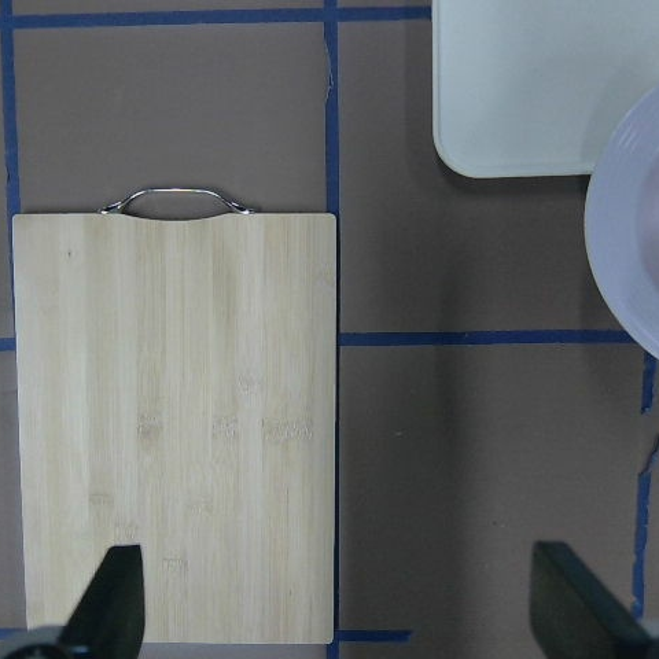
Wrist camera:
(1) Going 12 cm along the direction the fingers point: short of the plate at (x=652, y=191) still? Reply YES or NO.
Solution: YES
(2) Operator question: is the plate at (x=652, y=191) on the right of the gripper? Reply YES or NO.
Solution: YES
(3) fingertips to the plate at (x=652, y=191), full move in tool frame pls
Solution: 23.1 cm right, 12.0 cm up, 27.8 cm forward
